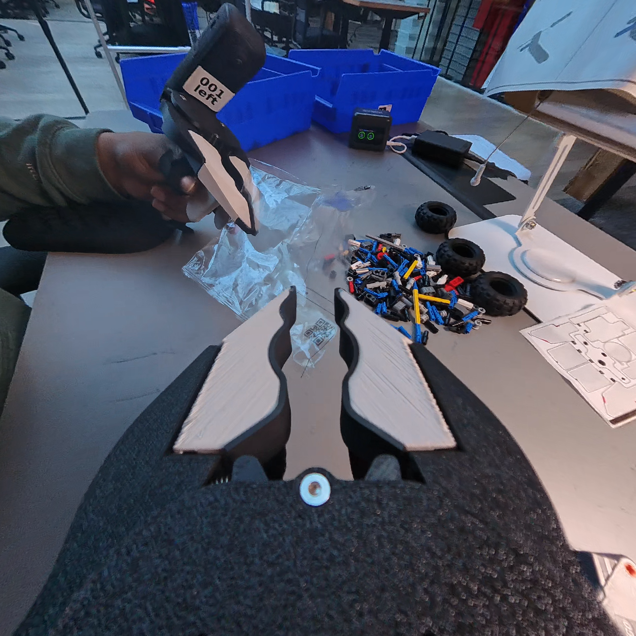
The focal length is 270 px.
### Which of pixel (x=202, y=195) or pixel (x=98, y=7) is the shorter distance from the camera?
pixel (x=202, y=195)

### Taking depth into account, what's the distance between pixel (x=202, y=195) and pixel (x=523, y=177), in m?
1.410

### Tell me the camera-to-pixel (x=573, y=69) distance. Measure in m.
0.228

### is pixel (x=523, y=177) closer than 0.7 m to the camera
No

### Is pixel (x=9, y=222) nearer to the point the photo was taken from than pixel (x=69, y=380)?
No

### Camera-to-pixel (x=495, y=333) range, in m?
0.282

